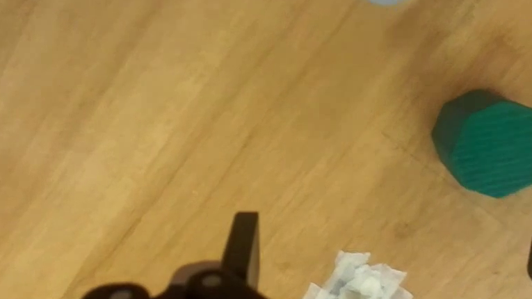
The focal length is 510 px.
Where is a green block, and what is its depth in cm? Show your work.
Position in the image: (493, 142)
Opposite edges: (472, 189), (508, 100)
Size in the image = sqrt((508 - 472)^2 + (189 - 100)^2) = 96 px
Physical size: about 3.7 cm
Distance from the camera = focal length * physical size / size in the image = 510 * 3.7 / 96 = 19.7 cm
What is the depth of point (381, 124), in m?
0.23
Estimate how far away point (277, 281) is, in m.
0.26
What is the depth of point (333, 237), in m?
0.25
